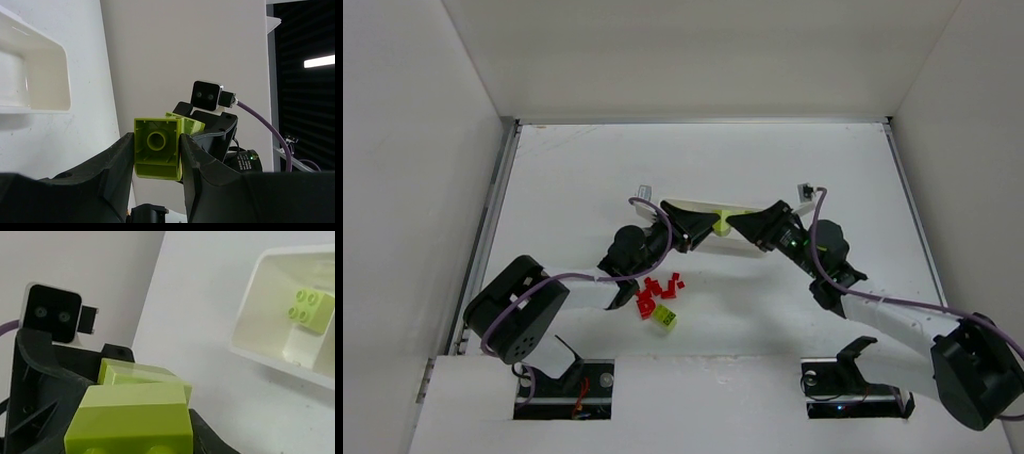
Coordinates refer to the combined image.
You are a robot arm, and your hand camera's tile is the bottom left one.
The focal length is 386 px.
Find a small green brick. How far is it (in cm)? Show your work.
Location: (309, 307)
Edges: (303, 328), (320, 290)
Size in the image = √((320 - 303)² + (328 - 290)²) = 42 px
True size ≈ 3.4 cm
Distance from the camera = focal length × true size / size in the image = 386 × 3.4 / 42 = 31.2 cm
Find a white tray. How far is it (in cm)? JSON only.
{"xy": [254, 317], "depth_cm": 35.6}
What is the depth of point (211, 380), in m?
0.48
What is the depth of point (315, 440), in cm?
31.5
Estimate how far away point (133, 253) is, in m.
0.83
